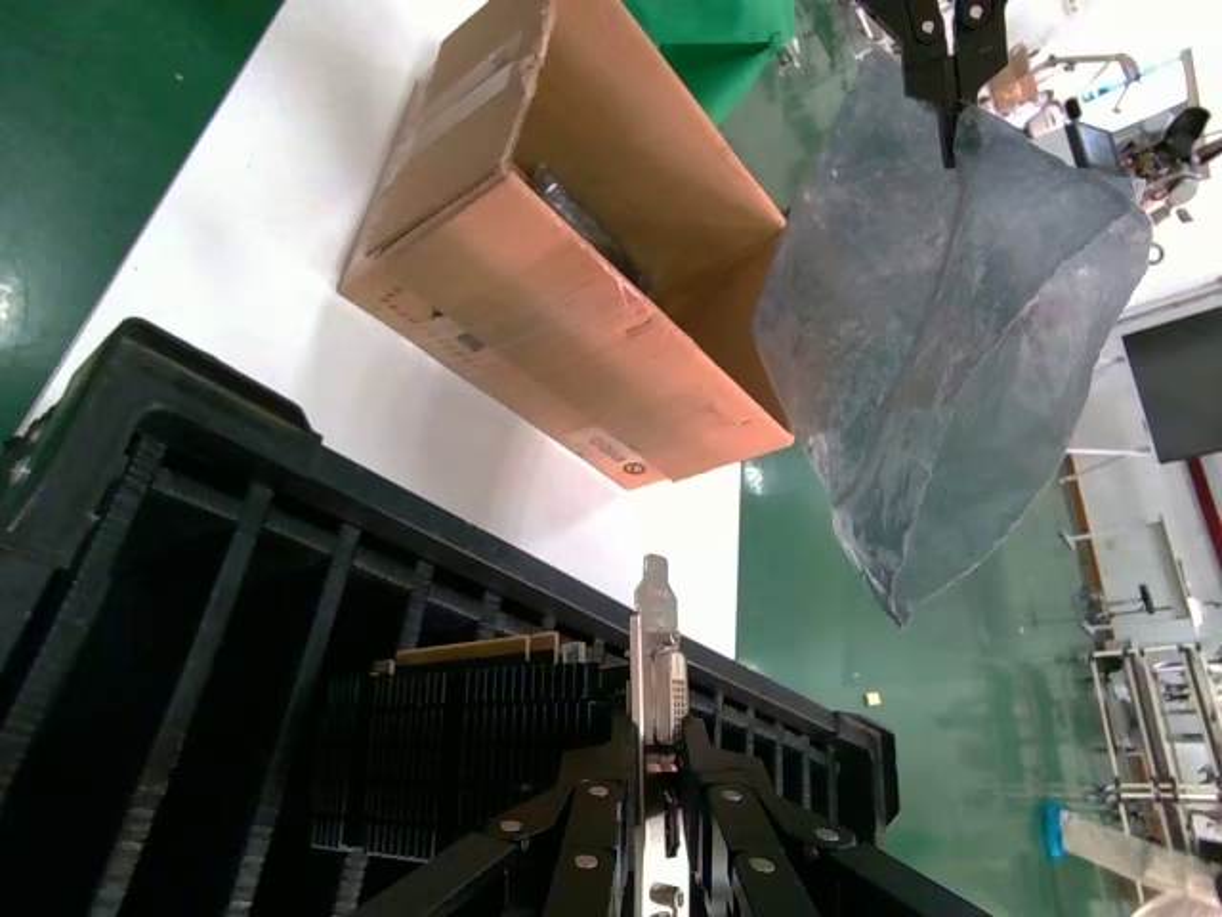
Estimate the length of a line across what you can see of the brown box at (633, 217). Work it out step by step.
Physical size ≈ 29.2 cm
Opposite edges: (506, 406), (703, 115)
Apparent size = √((703 - 506)² + (406 - 115)²) = 351 px
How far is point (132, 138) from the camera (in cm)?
112.8
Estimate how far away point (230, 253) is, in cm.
44.0
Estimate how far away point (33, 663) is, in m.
0.199
